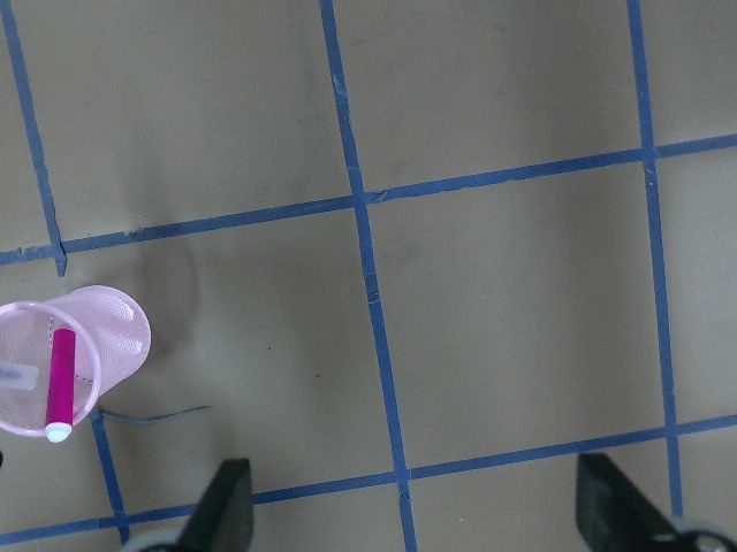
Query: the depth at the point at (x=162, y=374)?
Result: ~450 millimetres.
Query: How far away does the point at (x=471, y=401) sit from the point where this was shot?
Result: ~460 millimetres.
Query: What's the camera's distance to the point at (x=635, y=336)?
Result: ~456 millimetres.
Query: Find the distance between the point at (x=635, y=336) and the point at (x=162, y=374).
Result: ~401 millimetres.
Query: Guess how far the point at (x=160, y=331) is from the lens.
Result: ~445 millimetres.
